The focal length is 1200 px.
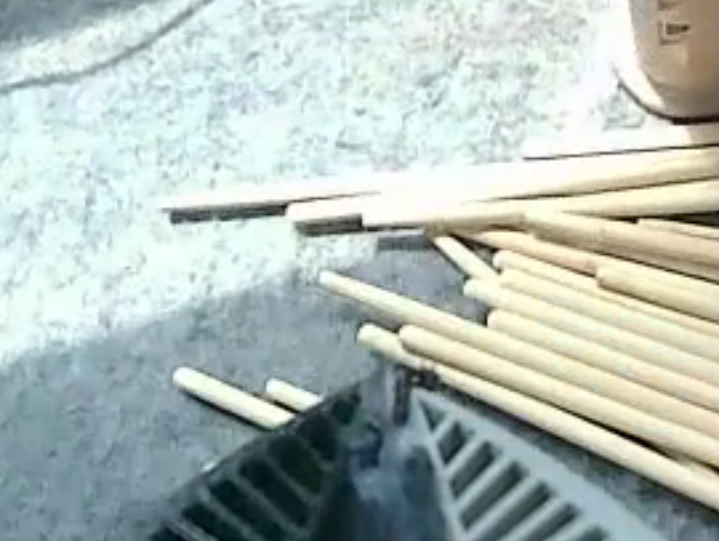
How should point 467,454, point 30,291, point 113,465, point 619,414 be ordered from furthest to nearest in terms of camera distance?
point 30,291 > point 113,465 > point 619,414 > point 467,454

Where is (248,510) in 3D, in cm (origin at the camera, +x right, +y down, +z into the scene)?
(-1.0, 2.2, 11.2)

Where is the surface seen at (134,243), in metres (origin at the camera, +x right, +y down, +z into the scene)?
(-0.058, -0.007, 0.316)

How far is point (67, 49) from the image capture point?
1.144 feet

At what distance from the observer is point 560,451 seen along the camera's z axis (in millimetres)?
266

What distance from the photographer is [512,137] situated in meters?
0.304

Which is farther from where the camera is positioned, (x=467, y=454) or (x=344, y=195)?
(x=344, y=195)

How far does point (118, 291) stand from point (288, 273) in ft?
0.148

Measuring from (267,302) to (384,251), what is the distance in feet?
0.104

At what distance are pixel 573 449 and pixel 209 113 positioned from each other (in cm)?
13.6

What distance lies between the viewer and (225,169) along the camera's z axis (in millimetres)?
320

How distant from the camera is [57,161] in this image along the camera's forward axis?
33.3 centimetres

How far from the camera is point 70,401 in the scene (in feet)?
0.988

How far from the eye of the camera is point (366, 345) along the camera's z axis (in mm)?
284

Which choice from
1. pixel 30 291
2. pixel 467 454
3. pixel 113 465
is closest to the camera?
pixel 467 454

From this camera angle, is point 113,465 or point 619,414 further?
point 113,465

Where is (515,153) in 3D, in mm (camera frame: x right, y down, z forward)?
(40, -30, 302)

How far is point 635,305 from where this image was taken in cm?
27.2

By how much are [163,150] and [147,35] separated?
0.039 m

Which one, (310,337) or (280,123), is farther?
(280,123)

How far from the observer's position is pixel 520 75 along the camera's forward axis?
1.019 feet

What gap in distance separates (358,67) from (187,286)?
0.075 metres

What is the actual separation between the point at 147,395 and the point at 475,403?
8.1 centimetres
